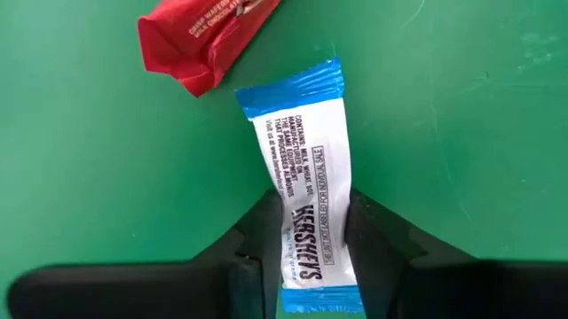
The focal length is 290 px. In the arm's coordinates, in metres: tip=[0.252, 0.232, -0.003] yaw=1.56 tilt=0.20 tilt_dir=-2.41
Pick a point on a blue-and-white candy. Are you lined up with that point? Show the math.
Blue-and-white candy: at (305, 191)
Going straight down, the gripper lands at: (311, 208)
Gap right in the image ≈ -0.002 m
Gap up in the image ≈ 0.011 m
Image right, in the arm's axes = (cos(yaw), sin(yaw)) = (cos(1.56), sin(1.56)) = (0.011, 1.000)
Image up, in the arm's axes = (-sin(yaw), cos(yaw)) = (-1.000, 0.011)
Move = gap right × image right + gap up × image up = -0.002 × (0.011, 1.000) + 0.011 × (-1.000, 0.011) = (-0.011, -0.002) m
Target = tip + move = (0.252, 0.232) + (-0.011, -0.002) = (0.241, 0.230) m
Length of the move = √((-0.011)² + (-0.002)²) = 0.011 m
Lined up (within 0.02 m)? 0.011 < 0.02, so yes
